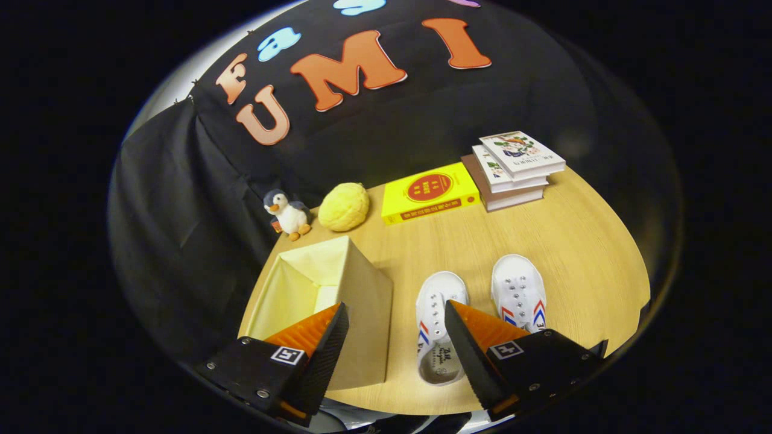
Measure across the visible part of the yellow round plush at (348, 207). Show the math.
Physical size: about 14.0 cm
Edge pixels: (323, 199), (366, 214)
Size in pixels = sqrt((366 - 323)^2 + (214 - 199)^2) = 46 px
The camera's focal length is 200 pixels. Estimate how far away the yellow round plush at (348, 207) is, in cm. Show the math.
Depth = focal length * physical size / size in pixels = 200 * 14.0 / 46 = 60.9 cm
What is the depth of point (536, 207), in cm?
38.2
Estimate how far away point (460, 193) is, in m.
0.475
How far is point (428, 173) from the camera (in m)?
0.621
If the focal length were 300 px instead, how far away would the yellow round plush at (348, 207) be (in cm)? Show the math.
Depth = focal length * physical size / size in pixels = 300 * 14.0 / 46 = 91.3 cm
